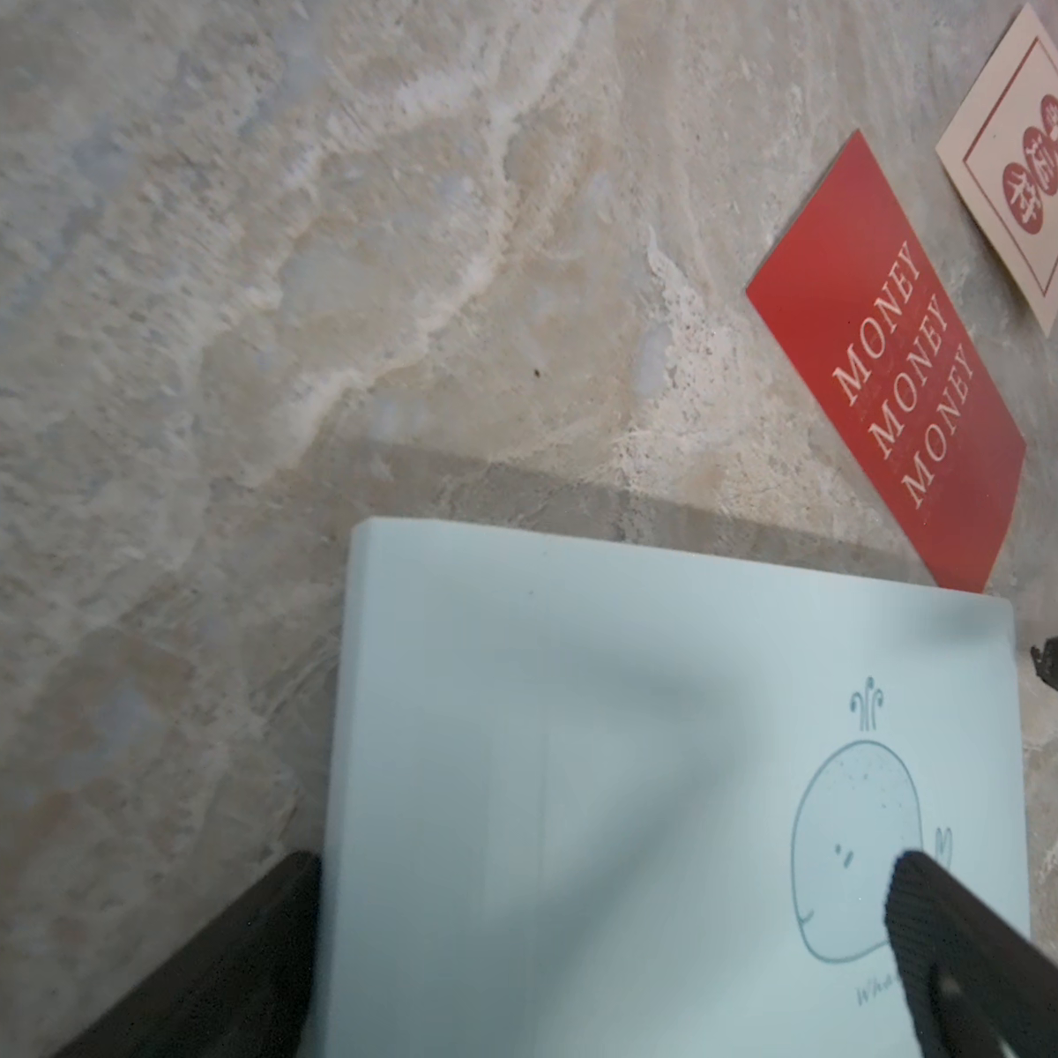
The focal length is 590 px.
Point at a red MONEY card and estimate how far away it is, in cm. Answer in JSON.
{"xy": [847, 292], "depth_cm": 19.0}
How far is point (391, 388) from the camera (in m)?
0.111
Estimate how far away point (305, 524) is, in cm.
10.2
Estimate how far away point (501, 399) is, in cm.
12.3
